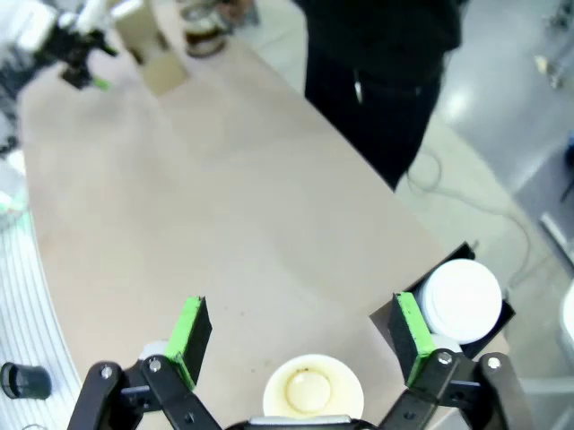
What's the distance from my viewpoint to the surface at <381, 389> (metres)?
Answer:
~0.401 m
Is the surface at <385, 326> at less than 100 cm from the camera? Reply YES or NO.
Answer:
YES
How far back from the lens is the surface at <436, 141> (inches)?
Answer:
~66.3 in
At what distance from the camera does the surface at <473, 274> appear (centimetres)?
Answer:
~31.0 cm
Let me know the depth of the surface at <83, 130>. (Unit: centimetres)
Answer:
~61.8 cm
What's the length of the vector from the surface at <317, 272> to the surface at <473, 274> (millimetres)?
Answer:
~229 mm
